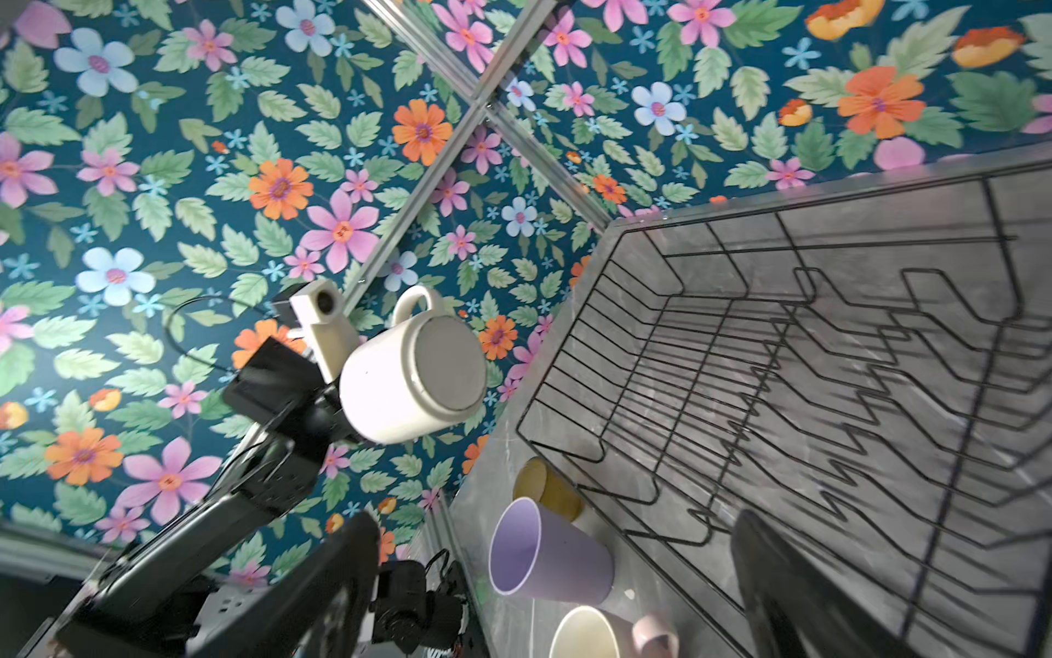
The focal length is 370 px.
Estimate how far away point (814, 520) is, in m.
0.314
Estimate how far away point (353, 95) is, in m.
0.700
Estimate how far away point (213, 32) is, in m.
0.609
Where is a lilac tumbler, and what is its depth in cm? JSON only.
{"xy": [549, 563], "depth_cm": 37.3}
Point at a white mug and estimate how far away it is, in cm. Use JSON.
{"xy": [414, 375], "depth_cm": 24.8}
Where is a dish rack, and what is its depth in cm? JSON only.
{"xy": [801, 364], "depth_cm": 38.7}
